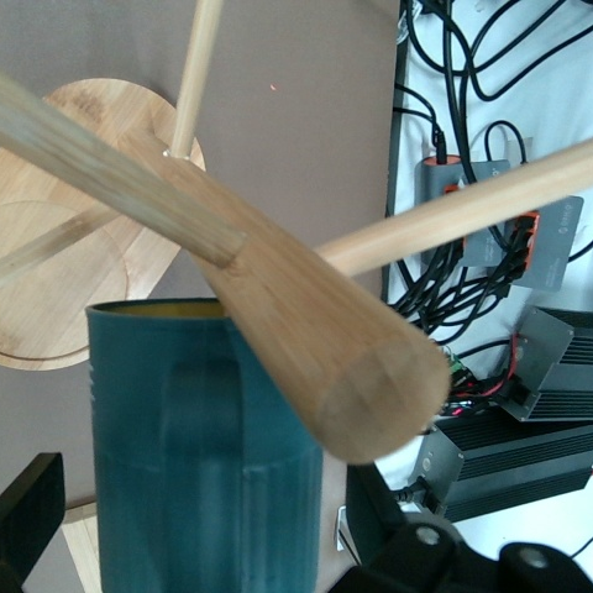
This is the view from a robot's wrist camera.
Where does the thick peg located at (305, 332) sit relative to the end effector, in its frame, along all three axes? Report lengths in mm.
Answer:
You'd move 22 millimetres right, 65 millimetres up and 82 millimetres back.
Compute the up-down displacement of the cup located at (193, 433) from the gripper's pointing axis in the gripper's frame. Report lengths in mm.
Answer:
Just 35 millimetres up.
